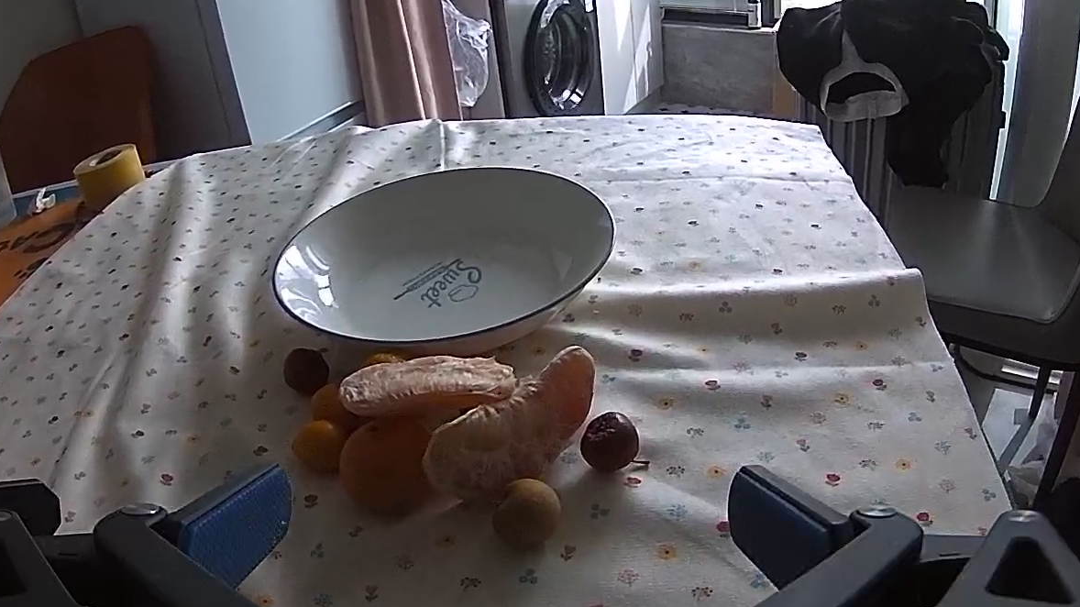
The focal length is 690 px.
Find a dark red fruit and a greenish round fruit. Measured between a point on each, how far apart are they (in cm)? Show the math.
Dark red fruit: pixel (611, 440), depth ≈ 28.0 cm
Greenish round fruit: pixel (526, 512), depth ≈ 25.4 cm
Difference across the image ≈ 4.3 cm
Depth difference = 28.0 − 25.4 = 2.6 cm
Straight-line distance = √(difference across the image² + depth difference²) = √(4.3² + 2.6²) = 5.0 cm
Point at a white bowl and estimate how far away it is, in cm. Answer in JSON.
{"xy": [444, 269], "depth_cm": 44.0}
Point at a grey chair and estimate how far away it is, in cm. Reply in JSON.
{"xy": [1074, 214], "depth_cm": 88.5}
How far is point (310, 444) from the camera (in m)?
0.300
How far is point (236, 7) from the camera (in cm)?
107.3
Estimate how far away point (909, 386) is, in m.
0.301
